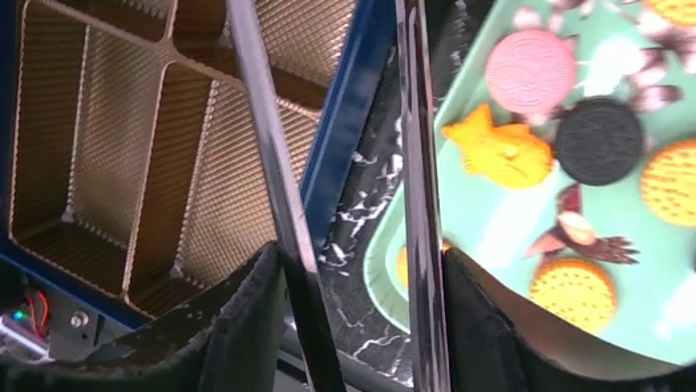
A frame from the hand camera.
> The pink cookie at (530, 69) — depth (centimetres)?
27.8 cm.
> The black cookie at (601, 133) — depth (centimetres)?
27.0 cm.
> The mint-green tray at (670, 322) — depth (centimetres)?
30.3 cm.
